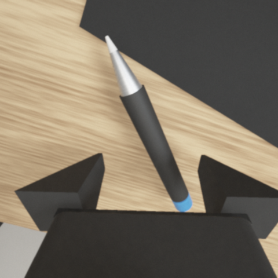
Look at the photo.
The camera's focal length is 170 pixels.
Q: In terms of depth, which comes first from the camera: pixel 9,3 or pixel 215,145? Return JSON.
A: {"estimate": "pixel 9,3"}
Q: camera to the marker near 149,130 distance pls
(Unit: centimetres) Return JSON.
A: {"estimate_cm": 11.1}
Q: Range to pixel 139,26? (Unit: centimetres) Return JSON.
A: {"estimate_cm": 9.5}
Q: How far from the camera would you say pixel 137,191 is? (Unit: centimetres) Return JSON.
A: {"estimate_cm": 17.1}
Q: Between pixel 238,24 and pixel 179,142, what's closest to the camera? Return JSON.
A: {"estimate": "pixel 238,24"}
